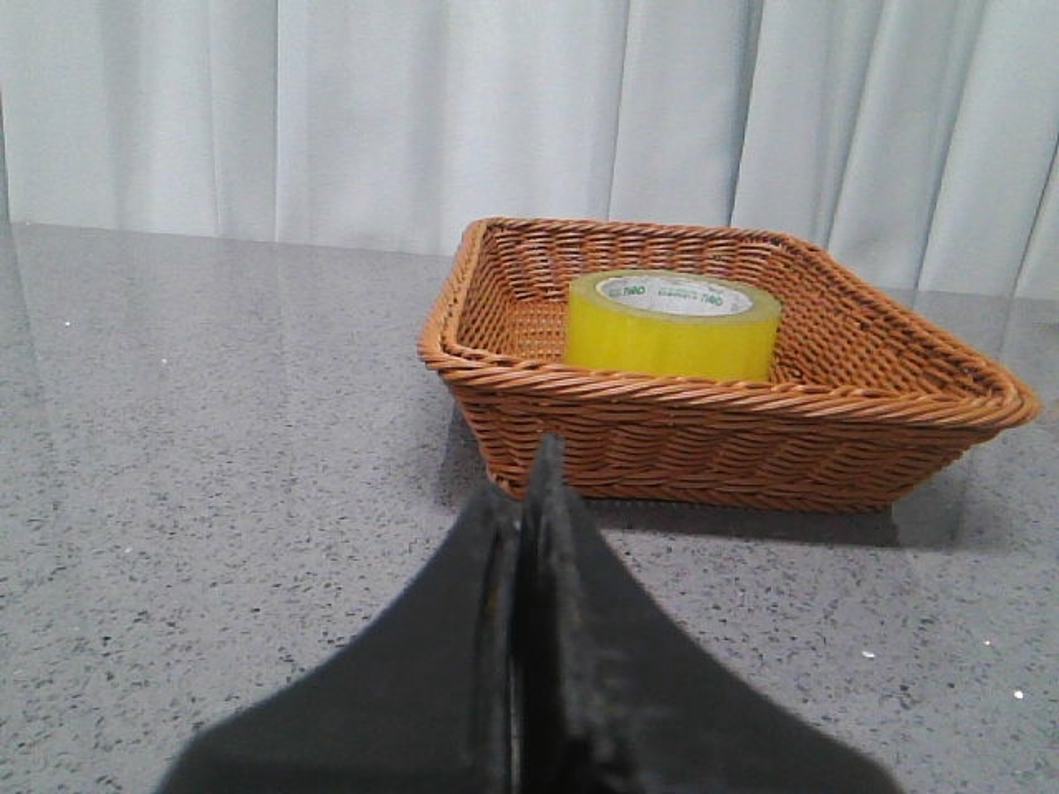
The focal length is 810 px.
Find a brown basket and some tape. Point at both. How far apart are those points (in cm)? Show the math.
Brown basket: pixel (877, 397), depth ≈ 29.9 cm
Tape: pixel (637, 321), depth ≈ 38.5 cm
Gap in the image plane ≈ 8.3 cm
Depth gap = 38.5 - 29.9 = 8.6 cm
Distance = sqrt(gap in the image plane^2 + depth gap^2) = sqrt(8.3^2 + 8.6^2) = 12.0 cm
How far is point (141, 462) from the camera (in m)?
0.352
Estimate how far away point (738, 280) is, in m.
0.605
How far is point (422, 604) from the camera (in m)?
0.084
